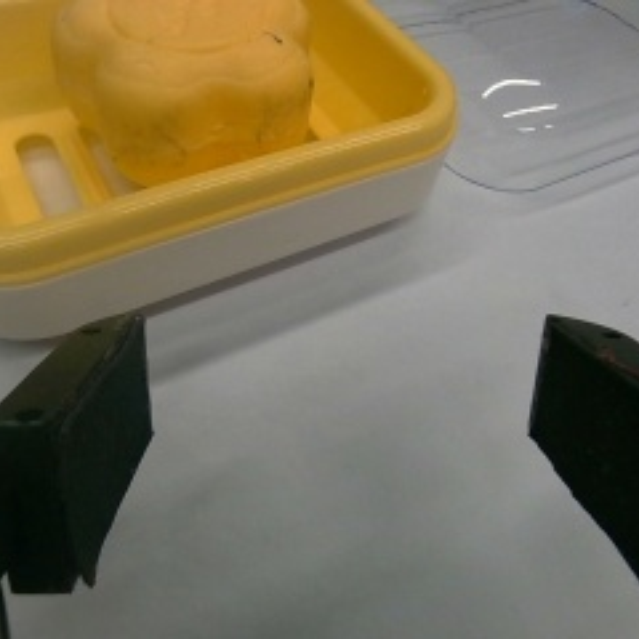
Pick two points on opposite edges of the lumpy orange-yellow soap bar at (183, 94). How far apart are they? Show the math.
Physical size ≈ 6.0 cm
Edges: (65, 94), (312, 94)
Size in pixels = 312 − 65 = 247 px
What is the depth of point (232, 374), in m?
0.133
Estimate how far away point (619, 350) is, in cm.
8.2
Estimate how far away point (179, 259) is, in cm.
12.3
